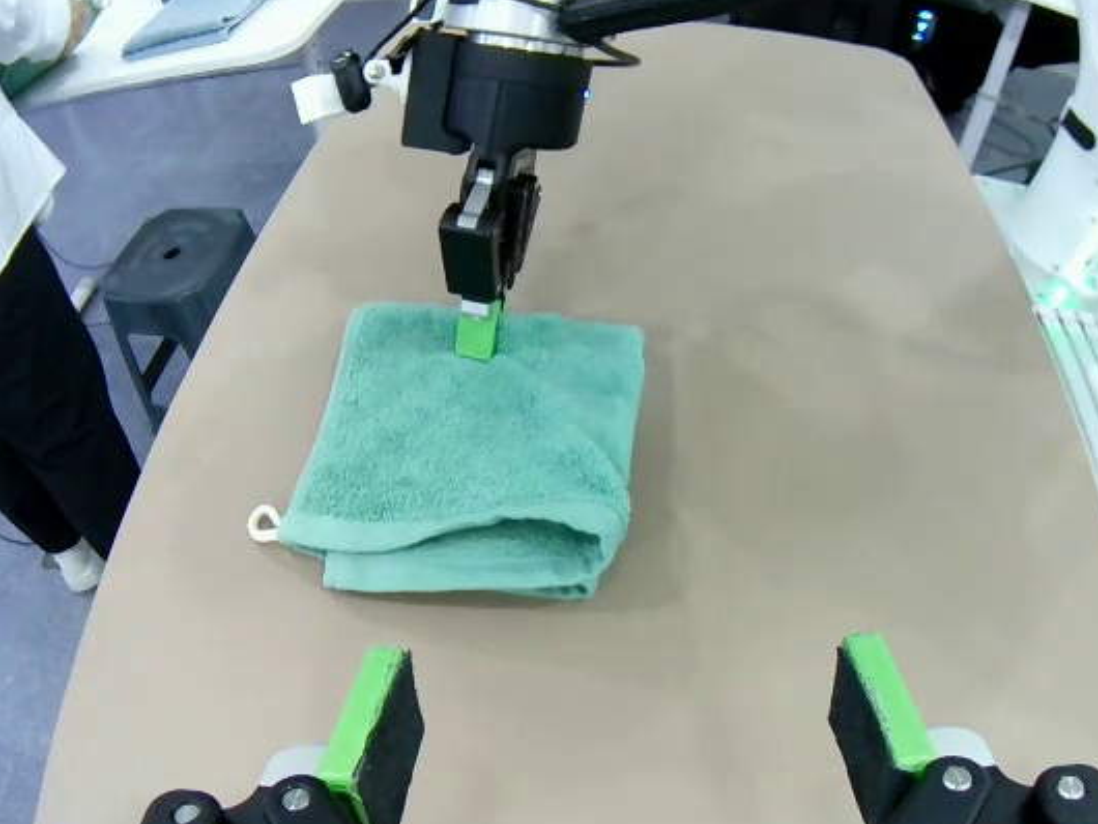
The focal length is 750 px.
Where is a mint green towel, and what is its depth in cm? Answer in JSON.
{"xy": [485, 452], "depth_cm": 39.8}
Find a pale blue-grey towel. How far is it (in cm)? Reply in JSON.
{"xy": [199, 15], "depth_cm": 75.7}
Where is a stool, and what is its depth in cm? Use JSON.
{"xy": [175, 263], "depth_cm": 117.0}
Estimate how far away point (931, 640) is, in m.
0.361
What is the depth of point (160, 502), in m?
0.380
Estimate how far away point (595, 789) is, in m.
0.312
